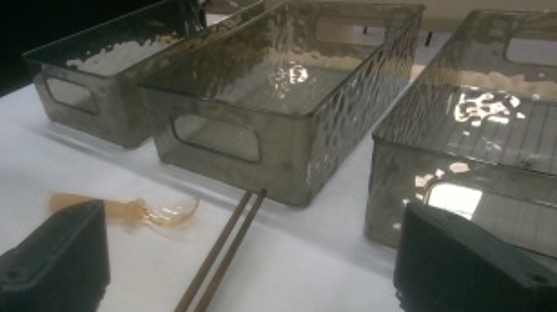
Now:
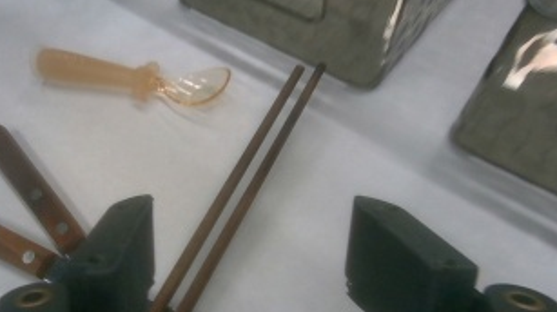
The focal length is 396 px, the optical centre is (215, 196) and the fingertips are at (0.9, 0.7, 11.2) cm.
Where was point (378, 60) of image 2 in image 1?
[305, 187]
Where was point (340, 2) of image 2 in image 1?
[270, 150]
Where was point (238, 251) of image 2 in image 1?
out of view
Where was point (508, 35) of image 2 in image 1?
[373, 158]
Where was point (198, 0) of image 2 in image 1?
[174, 158]
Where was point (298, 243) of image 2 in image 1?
out of view
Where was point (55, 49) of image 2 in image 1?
[64, 194]
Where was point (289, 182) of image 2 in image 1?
[247, 274]
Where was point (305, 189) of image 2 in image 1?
[260, 278]
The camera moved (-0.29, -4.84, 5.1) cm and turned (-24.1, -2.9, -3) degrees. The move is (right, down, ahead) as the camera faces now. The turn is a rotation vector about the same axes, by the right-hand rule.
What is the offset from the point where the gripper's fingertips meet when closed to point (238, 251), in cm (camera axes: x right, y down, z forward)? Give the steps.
In image 1: out of view, so can't triangulate
Depth by eye ≈ 18.3 cm
Right of the camera = (x - centre x) × depth / focal length = (238 - 215) × 18.3 / 396 = 1.1 cm
Down from the camera = (y - centre y) × depth / focal length = (251 - 196) × 18.3 / 396 = 2.5 cm
Offset = (right, down, depth) - fingertips = (1.1, 2.5, 18.3) - (0.9, 0.7, 11.2) = (0.2, 1.8, 7.1) cm
Would the fingertips close on that exact spot? no
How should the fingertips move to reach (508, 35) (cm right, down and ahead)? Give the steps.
In image 1: (373, 158)
Lens distortion: small
Without the rotation = (373, 158) rotated by (24.1, 2.9, 3) degrees = (428, -21)
Parallax in x = 428 - 508 = -80 px
Pixels from centre = 428 - 215 = 213 px
Depth = (focal length × move right - pixels from centre × move ahead) / parallax = (396 × (-0.29) - 213 × 5.1) / (-80) = (-114.84 - 1086.3) / (-80) = -1201.14 / (-80) = 15.0 cm
Right of the camera = (x - centre x) × depth / focal length = (508 - 215) × 15.0 / 396 = 11.1 cm
Down from the camera = (y - centre y) × depth / focal length = (35 - 196) × 15.0 / 396 = -6.1 cm
Offset = (right, down, depth) - fingertips = (11.1, -6.1, 15.0) - (0.9, 0.7, 11.2) = (10.2, -6.8, 3.8) cm
Would the fingertips close on that exact spot? no
